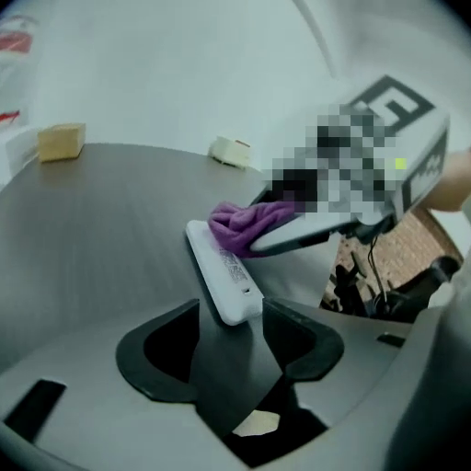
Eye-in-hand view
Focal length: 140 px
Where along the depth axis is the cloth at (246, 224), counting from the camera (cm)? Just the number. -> 12.7
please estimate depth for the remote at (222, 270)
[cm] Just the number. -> 12.8
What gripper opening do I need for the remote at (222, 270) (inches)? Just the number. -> 1.6
